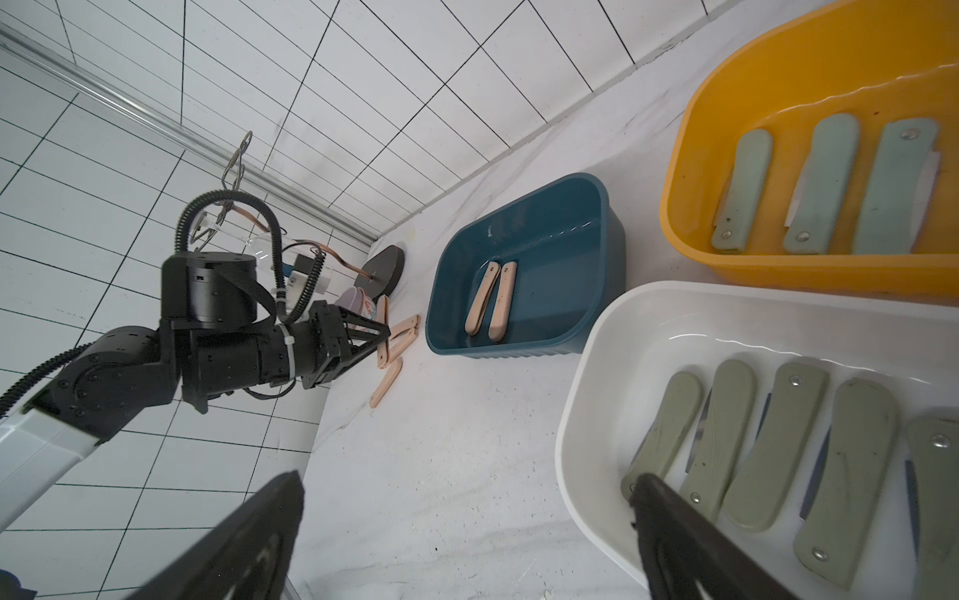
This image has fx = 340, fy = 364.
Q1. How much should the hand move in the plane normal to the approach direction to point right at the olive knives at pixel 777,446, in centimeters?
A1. It's 18 centimeters to the right and 7 centimeters down.

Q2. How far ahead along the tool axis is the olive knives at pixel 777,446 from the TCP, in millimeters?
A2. 80 millimeters from the fingertips.

